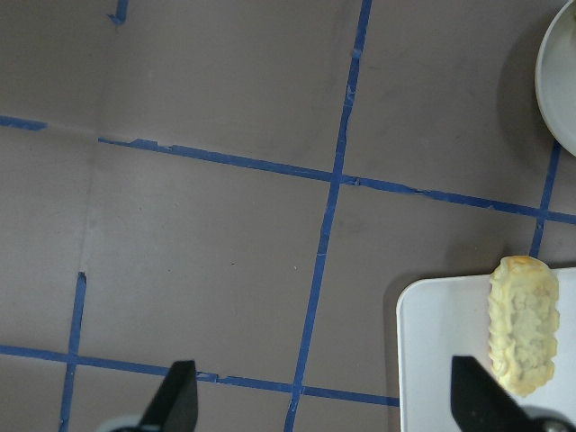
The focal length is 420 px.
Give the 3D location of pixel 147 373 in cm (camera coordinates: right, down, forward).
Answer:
(-15.9, 17.5, 45.2)

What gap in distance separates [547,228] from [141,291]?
1.491ft

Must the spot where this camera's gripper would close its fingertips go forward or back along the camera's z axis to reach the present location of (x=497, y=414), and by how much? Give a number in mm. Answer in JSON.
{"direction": "back", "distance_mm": 47}

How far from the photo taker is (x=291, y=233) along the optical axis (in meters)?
0.449

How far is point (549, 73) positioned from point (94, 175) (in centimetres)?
49.1

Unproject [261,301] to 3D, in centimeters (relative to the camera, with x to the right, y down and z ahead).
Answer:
(-3.5, 9.6, 45.3)

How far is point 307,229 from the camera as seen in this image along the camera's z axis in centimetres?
45.0

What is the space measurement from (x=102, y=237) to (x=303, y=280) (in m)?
0.218

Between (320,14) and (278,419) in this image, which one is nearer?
(320,14)

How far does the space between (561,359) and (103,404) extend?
52.0cm

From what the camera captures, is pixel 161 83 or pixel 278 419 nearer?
pixel 161 83

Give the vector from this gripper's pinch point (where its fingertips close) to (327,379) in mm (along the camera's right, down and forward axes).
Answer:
(27, 126, 307)

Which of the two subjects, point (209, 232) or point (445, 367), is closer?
point (209, 232)

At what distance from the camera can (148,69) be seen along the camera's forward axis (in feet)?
1.387

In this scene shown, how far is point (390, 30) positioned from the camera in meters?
0.436

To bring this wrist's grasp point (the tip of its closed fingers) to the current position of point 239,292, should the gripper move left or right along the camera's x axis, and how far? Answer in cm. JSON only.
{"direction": "left", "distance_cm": 6.9}

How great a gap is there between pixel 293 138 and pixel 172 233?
163 millimetres

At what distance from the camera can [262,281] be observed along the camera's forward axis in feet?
1.481

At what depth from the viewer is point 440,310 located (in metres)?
0.465

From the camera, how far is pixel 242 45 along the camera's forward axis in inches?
16.83

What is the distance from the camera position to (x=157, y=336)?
449mm

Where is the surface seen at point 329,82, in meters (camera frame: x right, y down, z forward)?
(0.038, -0.138, 0.437)

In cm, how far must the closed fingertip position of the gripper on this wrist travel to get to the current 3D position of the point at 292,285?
29.5

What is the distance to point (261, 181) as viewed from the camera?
1.448ft

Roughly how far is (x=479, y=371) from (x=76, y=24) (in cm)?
46.2
